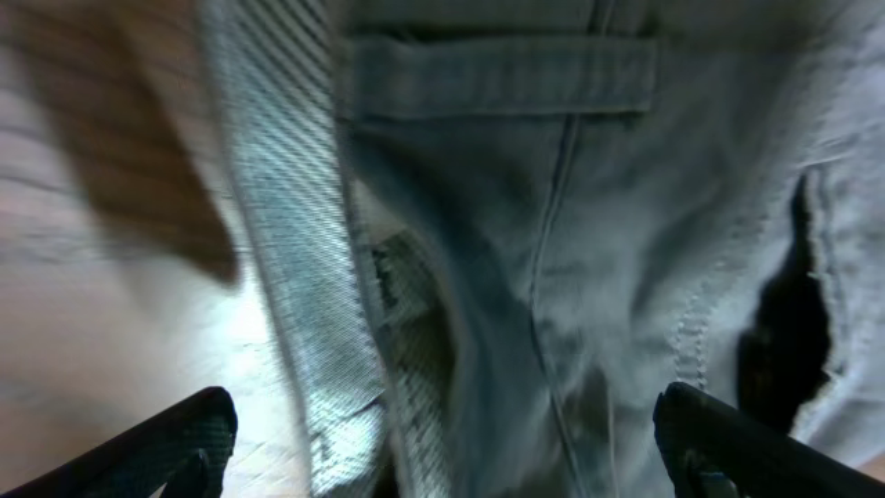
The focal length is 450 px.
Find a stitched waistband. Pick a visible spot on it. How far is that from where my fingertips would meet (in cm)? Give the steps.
Where the fingertips would meet: pixel (441, 408), depth ≈ 9.5 cm
Stitched waistband: pixel (505, 75), depth ≈ 10.4 cm
Forward = object depth - fingertip depth = 10.4 - 9.5 = 0.9 cm
Right of the fingertips ≈ 1.5 cm
Down from the fingertips ≈ -7.4 cm
Straight-line distance = sqrt(forward^2 + right^2 + down^2) = sqrt(0.9^2 + 1.5^2 + (-7.4)^2) = 7.6 cm
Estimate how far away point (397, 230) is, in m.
0.118
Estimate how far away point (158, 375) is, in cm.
11.8
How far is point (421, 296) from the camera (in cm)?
13.0
